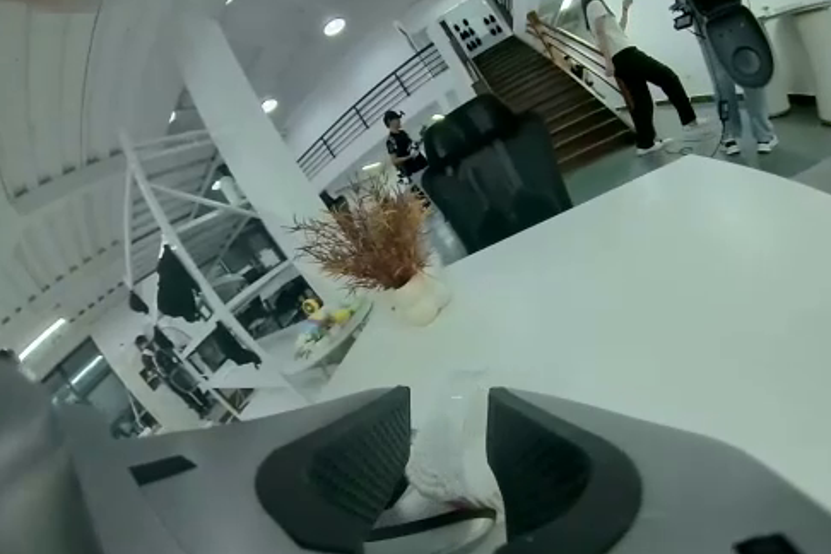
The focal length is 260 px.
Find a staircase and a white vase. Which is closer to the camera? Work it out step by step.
Staircase: pixel (585, 132), depth: about 239.5 cm
White vase: pixel (418, 301), depth: about 41.2 cm
Depths: 41.2 < 239.5
Closer to the camera: white vase
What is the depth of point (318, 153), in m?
5.83
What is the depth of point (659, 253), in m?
0.27
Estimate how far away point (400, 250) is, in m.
0.37
